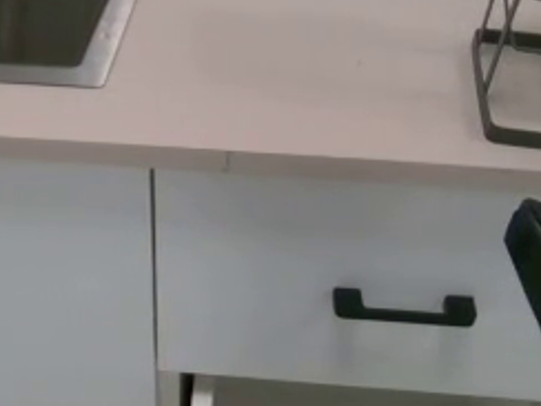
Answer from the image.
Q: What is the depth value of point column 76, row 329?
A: around 563mm
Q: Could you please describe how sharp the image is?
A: Slightly soft and blurry
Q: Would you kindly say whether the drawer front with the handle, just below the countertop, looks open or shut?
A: It looks shut
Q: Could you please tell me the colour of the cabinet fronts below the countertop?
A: White or pale grey
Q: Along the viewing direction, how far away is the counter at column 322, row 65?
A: around 556mm
